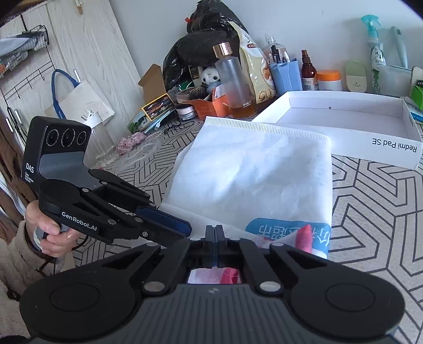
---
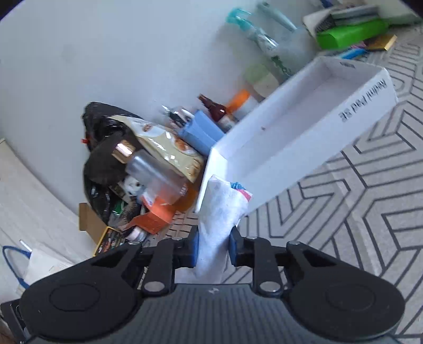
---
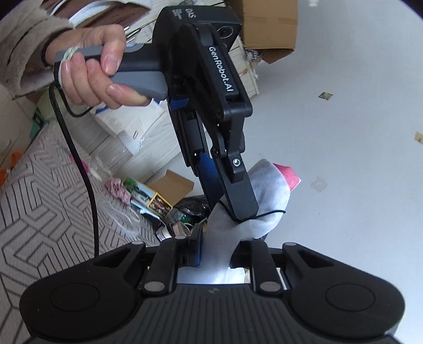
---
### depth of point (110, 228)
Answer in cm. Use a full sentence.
From the lens, point (110, 228) is about 36.2 centimetres away.

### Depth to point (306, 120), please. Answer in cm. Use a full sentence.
From where the picture was taken, point (306, 120) is about 102.3 centimetres away.

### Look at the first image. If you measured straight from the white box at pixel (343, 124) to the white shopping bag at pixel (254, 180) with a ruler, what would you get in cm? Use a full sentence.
As the crow flies, the white box at pixel (343, 124) to the white shopping bag at pixel (254, 180) is 22.1 centimetres.

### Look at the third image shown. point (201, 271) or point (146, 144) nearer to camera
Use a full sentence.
Between point (201, 271) and point (146, 144), the one more in the foreground is point (201, 271).

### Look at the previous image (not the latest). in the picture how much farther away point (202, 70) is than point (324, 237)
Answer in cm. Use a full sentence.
From the viewpoint, point (202, 70) is farther than point (324, 237) by approximately 30.1 centimetres.

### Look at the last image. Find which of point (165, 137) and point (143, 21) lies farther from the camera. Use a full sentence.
From the camera's viewpoint, the farther of point (165, 137) and point (143, 21) is point (165, 137).

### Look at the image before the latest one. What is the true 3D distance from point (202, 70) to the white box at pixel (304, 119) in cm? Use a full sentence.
A straight line from point (202, 70) to the white box at pixel (304, 119) would be 30.1 centimetres long.

